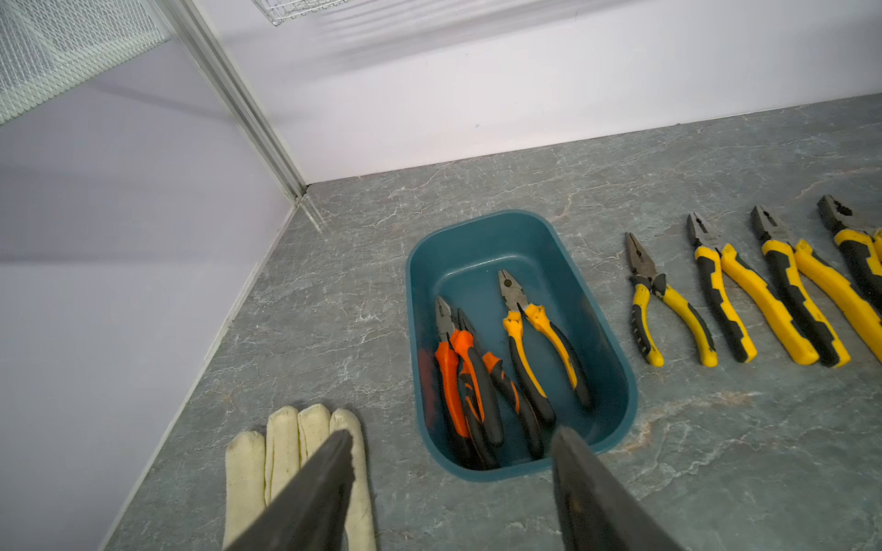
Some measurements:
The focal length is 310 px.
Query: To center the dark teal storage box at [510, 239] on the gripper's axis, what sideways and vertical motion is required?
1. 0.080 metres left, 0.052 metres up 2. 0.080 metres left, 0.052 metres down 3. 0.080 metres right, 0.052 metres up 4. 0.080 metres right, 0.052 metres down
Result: 4.
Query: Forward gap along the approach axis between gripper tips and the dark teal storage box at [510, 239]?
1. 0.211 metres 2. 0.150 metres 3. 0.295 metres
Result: 3.
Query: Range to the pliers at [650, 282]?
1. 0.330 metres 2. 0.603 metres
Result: 1.
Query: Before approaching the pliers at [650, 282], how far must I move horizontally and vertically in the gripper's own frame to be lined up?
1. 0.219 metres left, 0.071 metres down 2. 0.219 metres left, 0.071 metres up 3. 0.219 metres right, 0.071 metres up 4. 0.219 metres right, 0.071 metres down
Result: 4.
